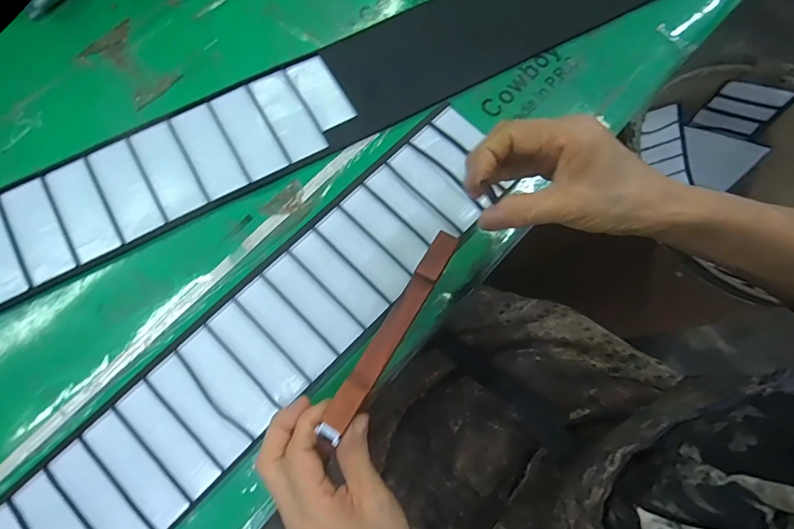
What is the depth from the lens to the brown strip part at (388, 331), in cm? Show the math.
Edges: (457, 236), (319, 449)
Real size across the view ≈ 15.9 cm
Size in the image = √((457 − 319)² + (449 − 236)²) = 254 px
Focal length ≈ 430 px
Distance from the camera = focal length × real size / size in the image = 430 × 15.9 / 254 = 26.9 cm
